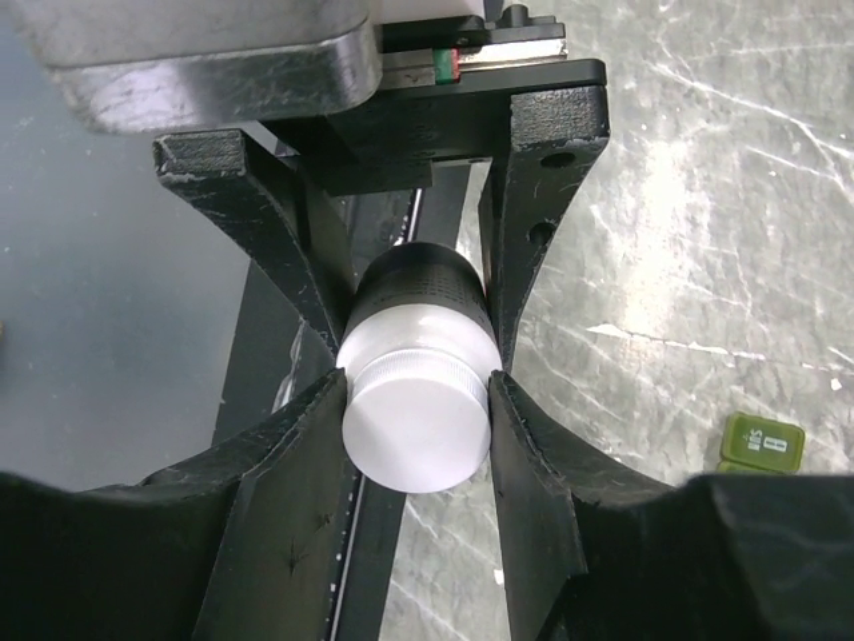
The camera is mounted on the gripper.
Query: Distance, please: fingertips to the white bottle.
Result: About 18 mm.
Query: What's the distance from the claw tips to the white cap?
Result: approx 18 mm
